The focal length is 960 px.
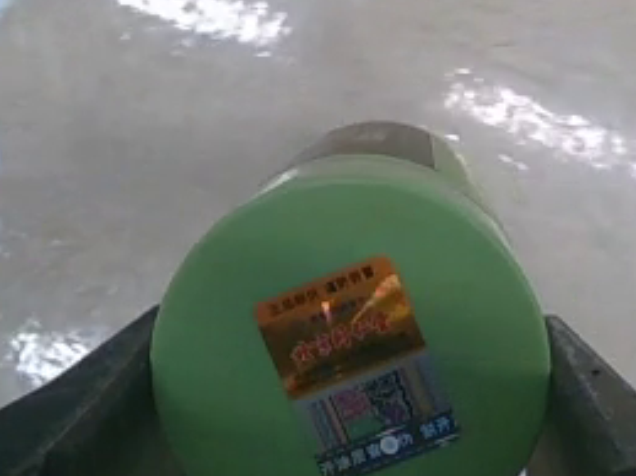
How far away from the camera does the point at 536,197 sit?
0.859ft

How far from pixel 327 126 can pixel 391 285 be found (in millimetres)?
150

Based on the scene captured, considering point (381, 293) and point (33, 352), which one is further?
point (33, 352)

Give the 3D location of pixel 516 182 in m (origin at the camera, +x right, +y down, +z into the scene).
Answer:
(0.055, -0.015, 0.262)

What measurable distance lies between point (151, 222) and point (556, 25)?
0.12 m

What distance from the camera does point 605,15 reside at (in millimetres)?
257

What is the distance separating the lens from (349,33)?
259 millimetres

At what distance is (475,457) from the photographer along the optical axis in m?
0.12

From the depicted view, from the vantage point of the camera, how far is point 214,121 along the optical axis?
0.26 m

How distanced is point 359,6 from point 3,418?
7.16 inches

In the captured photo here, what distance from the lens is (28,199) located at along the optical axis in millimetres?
265

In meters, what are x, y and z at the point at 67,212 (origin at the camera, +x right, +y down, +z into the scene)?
(-0.067, -0.007, 0.265)

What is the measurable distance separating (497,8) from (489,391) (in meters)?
0.17

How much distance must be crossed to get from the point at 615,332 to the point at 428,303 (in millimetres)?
165

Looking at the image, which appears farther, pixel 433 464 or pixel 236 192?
pixel 236 192

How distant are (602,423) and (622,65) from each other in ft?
0.60

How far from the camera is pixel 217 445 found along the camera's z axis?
12.2 cm

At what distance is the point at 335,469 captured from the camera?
0.397 feet

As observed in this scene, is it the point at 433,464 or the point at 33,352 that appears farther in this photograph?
the point at 33,352

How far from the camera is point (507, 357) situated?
0.12 metres

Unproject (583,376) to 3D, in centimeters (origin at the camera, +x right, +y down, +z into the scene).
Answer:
(3.1, 1.6, 11.0)
